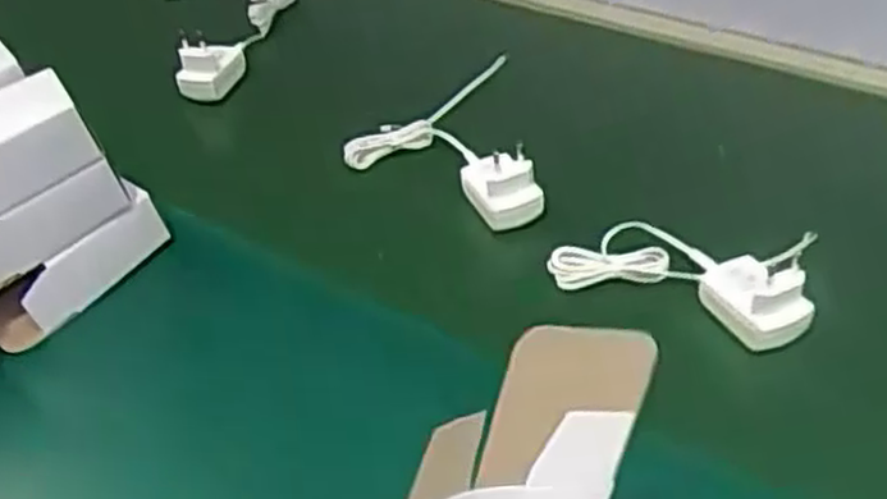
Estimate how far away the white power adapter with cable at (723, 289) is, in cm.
60.5
